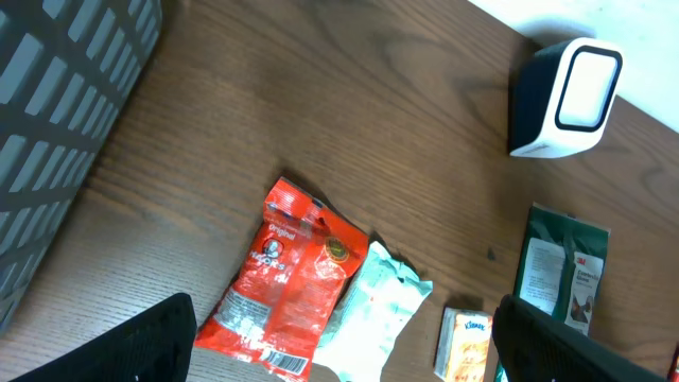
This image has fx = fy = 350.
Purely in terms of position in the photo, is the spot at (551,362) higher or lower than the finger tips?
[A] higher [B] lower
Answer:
[B] lower
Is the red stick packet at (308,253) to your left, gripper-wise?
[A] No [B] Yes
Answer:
[B] Yes
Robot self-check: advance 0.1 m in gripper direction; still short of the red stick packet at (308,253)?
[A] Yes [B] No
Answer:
[A] Yes
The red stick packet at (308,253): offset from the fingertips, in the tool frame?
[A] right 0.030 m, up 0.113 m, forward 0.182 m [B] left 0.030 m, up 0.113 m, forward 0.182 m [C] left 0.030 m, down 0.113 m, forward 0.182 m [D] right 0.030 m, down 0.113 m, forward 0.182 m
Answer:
[C] left 0.030 m, down 0.113 m, forward 0.182 m
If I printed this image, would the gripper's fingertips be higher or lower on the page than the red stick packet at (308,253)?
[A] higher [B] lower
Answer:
[B] lower
